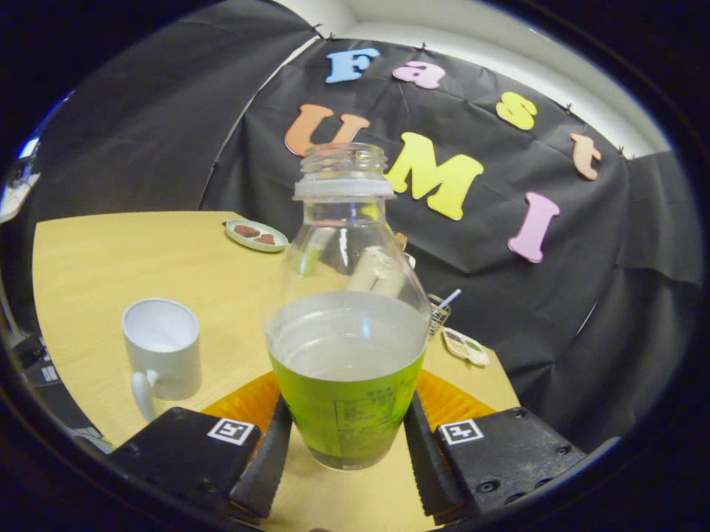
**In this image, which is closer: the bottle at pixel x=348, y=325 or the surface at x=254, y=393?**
The nearer one is the bottle at pixel x=348, y=325.

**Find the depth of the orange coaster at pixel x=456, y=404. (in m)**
The camera is 0.085 meters from the orange coaster at pixel x=456, y=404.

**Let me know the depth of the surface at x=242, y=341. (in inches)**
Close to 12.0 inches.

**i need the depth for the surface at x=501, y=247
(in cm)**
Close to 71.0 centimeters.

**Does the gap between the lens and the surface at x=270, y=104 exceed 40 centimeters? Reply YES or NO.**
YES

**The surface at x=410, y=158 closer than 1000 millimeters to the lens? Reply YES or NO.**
YES

